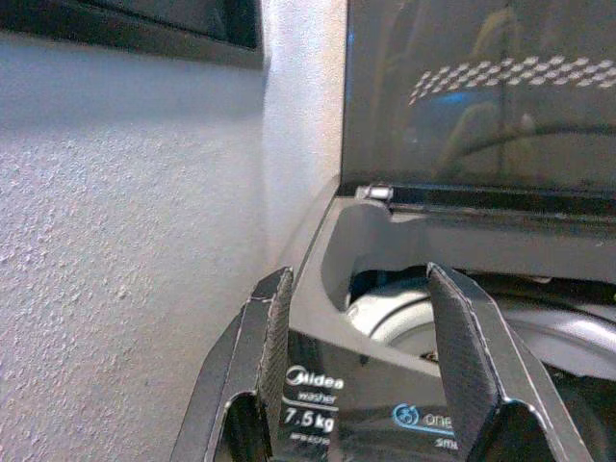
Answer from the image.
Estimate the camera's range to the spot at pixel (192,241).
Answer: 0.45 metres
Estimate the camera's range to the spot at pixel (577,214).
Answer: 0.46 metres
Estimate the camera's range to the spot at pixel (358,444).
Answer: 0.19 metres
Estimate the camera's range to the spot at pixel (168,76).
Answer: 0.37 metres
